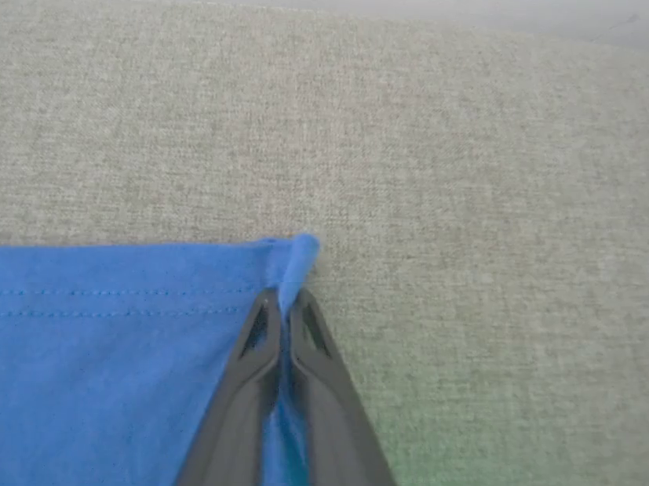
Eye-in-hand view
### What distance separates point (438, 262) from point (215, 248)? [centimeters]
6.8 cm

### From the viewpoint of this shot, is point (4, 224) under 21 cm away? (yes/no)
Yes

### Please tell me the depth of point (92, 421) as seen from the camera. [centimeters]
8.9 cm

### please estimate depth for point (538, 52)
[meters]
0.169 m

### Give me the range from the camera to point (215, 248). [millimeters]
111 mm

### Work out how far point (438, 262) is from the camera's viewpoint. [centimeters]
12.2 cm

